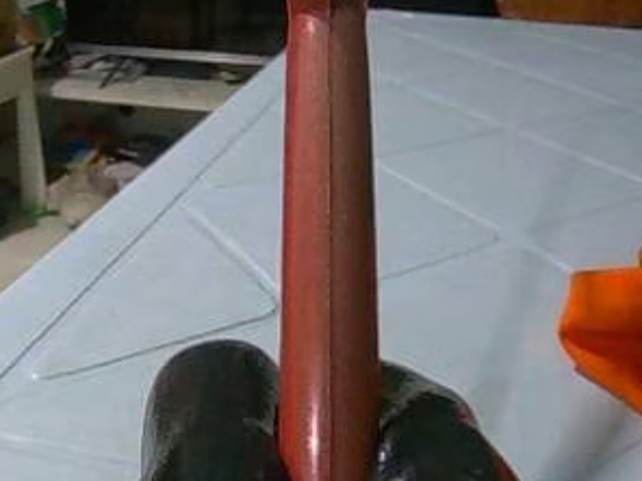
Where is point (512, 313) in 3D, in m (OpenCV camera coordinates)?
(0.066, 0.025, 0.308)

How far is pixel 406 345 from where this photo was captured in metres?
0.280

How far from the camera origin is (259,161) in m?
0.443

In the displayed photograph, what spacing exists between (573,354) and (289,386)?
0.685ft

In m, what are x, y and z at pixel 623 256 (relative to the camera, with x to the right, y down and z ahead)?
(0.121, 0.007, 0.366)

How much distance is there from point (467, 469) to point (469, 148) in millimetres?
434

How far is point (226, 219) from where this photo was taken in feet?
1.199

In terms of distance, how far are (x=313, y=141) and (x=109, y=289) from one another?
0.222 m

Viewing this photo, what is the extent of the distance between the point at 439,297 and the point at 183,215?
4.57 inches

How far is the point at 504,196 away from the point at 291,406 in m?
0.360

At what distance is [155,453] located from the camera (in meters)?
0.074

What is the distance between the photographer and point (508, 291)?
0.325m

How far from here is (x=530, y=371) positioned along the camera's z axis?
0.270 metres

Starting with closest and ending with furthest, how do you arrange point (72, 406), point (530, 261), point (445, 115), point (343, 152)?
point (343, 152), point (72, 406), point (530, 261), point (445, 115)

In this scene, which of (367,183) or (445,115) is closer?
(367,183)

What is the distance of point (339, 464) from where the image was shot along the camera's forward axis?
0.070 m

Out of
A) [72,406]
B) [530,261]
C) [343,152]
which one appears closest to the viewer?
[343,152]

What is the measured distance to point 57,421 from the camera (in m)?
0.224

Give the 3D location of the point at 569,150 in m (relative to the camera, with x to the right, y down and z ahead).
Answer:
(0.134, -0.048, 0.499)

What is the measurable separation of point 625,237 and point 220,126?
22.4 centimetres

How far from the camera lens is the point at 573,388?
26.3 centimetres

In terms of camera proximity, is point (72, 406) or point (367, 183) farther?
point (72, 406)

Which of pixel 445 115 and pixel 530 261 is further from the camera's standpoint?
pixel 445 115
